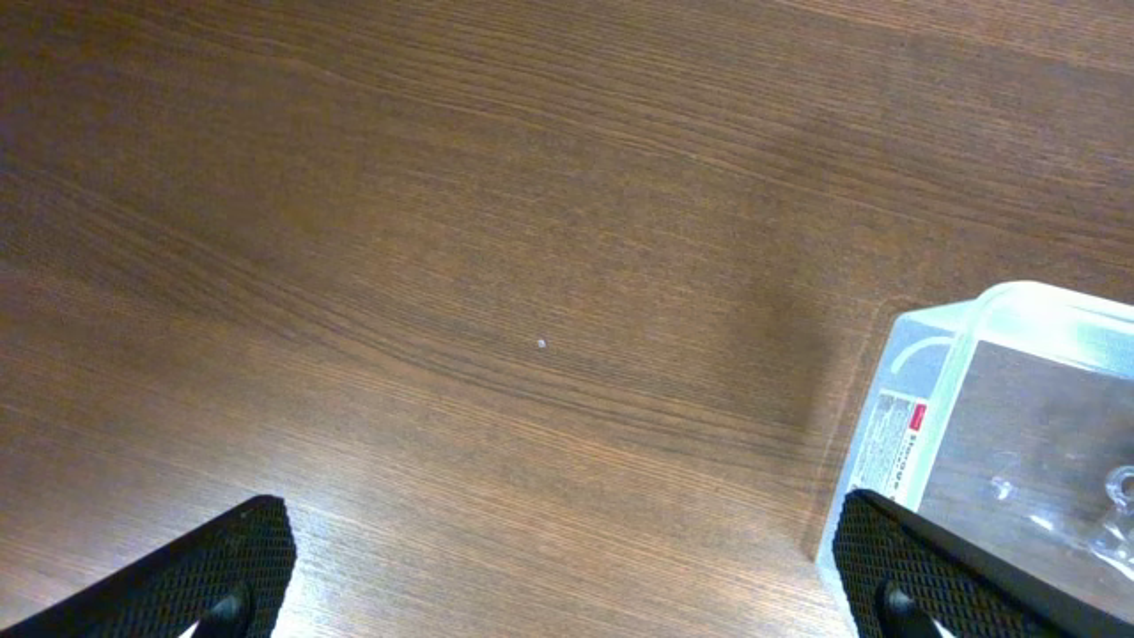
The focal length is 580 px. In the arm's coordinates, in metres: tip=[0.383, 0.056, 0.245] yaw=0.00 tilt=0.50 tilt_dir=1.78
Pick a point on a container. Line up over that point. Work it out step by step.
Container: pixel (994, 442)
Spot straight below the gripper: (613, 388)
Error right in the image ≈ 0.217 m
Error up in the image ≈ -0.027 m
Image right, in the arm's axes = (cos(yaw), sin(yaw)) = (cos(0.00), sin(0.00)) = (1.000, 0.000)
Image up, in the arm's axes = (-sin(yaw), cos(yaw)) = (0.000, 1.000)
Move = error right × image right + error up × image up = 0.217 × (1.000, 0.000) + (-0.027) × (0.000, 1.000) = (0.217, -0.027) m
New position = tip + move = (0.383, 0.056) + (0.217, -0.027) = (0.600, 0.029) m
Distance to move = √(0.217² + (-0.027)²) = 0.219 m
Lined up to begin with (within 0.02 m)? 0.219 ≥ 0.02, so no
